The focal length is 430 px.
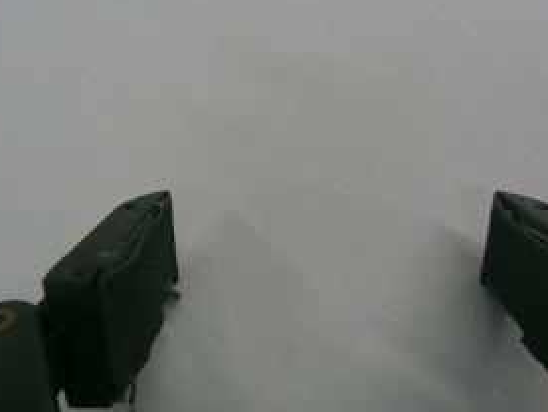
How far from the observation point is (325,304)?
0.10 m

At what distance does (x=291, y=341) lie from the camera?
0.10 metres

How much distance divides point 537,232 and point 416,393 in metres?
0.04

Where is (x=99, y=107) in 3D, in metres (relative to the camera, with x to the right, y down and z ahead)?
(-0.054, -0.031, 0.135)

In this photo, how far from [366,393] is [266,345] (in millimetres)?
25

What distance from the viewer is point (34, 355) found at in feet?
0.18

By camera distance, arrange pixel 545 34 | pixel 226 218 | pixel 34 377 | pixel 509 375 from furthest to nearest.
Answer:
pixel 545 34 > pixel 226 218 > pixel 509 375 > pixel 34 377

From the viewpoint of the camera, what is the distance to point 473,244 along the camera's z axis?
109 mm

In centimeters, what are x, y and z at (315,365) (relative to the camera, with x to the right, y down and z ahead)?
(0.9, 3.6, 9.7)

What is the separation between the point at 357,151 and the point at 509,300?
59 mm

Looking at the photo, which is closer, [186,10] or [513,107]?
[513,107]

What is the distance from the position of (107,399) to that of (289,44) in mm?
120

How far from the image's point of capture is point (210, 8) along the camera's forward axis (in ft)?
0.51

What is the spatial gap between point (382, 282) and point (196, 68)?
0.09m

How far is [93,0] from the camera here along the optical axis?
159 mm

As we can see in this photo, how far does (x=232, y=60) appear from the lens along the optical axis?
0.14 metres

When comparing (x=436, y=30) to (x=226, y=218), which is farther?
(x=436, y=30)

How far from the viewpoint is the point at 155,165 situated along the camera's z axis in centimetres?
12.4

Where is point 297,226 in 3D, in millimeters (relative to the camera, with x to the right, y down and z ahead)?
(6, 5, 114)

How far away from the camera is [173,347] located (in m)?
0.10

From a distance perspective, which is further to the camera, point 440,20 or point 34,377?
point 440,20

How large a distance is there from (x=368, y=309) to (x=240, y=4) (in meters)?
0.12

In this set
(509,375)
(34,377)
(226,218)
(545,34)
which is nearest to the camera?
(34,377)
